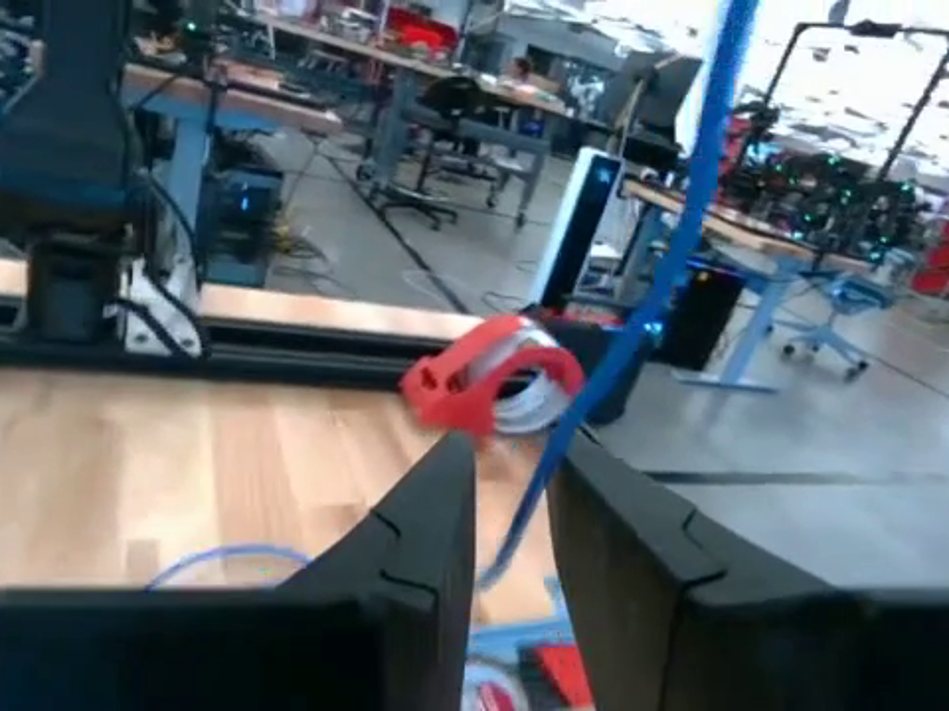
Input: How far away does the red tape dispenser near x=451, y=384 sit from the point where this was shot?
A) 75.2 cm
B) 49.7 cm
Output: B
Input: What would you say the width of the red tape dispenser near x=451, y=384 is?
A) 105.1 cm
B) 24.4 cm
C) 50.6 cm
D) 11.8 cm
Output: D
